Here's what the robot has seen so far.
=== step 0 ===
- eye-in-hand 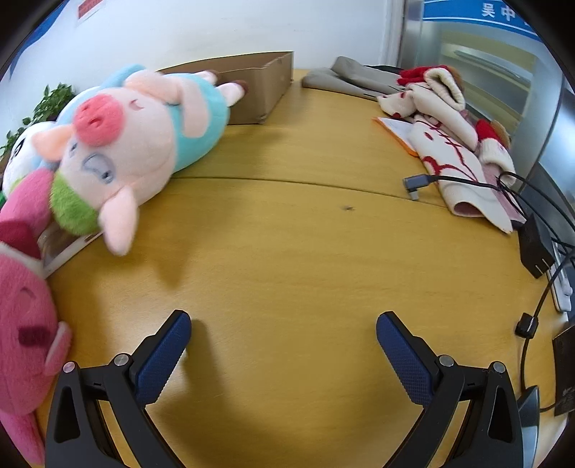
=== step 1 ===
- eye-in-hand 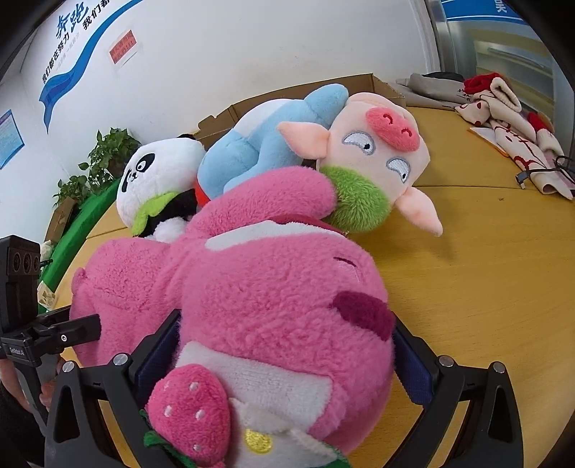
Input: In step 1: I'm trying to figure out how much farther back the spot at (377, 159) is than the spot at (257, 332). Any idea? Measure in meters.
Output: Looks like 0.059 meters.
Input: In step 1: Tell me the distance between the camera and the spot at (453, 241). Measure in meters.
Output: Close to 0.160 meters.
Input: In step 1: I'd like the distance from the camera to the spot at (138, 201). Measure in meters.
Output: Looks like 0.233 meters.
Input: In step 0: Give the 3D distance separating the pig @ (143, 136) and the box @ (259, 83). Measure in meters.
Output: Estimated: 0.178 meters.
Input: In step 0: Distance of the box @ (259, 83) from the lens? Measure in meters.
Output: The box @ (259, 83) sits about 0.211 meters away.
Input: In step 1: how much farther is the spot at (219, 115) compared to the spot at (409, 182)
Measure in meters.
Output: 0.370 meters more distance.
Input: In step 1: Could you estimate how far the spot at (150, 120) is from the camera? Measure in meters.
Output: About 0.973 meters from the camera.
